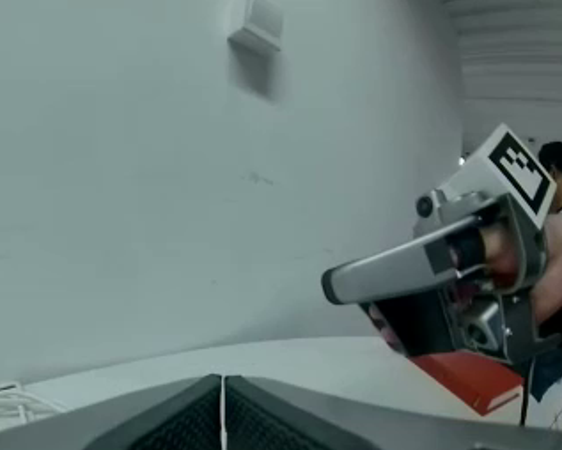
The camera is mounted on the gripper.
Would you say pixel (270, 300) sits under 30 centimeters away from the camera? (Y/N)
N
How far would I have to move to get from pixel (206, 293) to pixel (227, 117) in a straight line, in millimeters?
roughly 300 millimeters
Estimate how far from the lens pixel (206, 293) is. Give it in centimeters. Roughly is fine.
It's roughly 44 centimeters from the lens.
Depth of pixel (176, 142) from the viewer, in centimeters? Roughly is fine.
Pixel (176, 142) sits about 36 centimeters away.
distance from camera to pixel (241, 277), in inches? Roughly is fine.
19 inches or so.
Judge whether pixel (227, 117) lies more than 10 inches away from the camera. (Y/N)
Y
